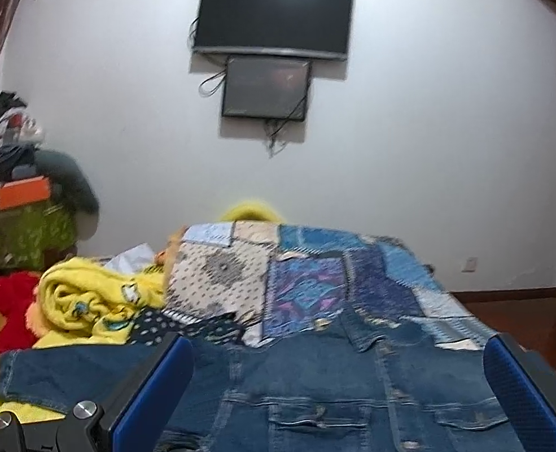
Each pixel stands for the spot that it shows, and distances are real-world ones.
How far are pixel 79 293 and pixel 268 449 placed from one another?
17.76 inches

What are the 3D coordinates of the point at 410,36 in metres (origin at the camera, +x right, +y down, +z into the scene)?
(0.623, -0.964, 1.459)

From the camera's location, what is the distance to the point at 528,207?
1689mm

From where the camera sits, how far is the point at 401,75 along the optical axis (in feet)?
4.990

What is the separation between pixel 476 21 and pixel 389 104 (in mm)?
737

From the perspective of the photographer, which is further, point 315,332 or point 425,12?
point 425,12

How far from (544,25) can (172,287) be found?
2.337 m

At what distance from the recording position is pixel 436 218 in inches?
67.85

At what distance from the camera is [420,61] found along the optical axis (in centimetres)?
149.4

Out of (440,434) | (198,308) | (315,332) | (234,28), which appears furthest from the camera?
(234,28)

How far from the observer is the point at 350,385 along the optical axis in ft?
1.474

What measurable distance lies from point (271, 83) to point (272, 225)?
2.565 feet

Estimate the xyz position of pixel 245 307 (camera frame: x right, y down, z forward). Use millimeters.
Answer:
(-77, 183, 769)

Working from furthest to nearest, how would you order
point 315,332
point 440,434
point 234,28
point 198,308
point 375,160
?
point 375,160, point 234,28, point 198,308, point 315,332, point 440,434

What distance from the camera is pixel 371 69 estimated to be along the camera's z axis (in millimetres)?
1517

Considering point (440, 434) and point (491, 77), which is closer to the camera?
point (440, 434)

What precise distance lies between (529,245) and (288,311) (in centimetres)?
185.9

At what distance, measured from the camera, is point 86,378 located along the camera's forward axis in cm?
43.3

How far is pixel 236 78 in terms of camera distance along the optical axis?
1480 millimetres

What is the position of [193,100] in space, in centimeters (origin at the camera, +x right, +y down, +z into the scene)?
(-42.5, -59.8, 157.1)

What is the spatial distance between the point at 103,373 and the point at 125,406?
46.5 centimetres

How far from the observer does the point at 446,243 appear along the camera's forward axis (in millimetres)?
1762

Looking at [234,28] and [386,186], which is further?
[386,186]
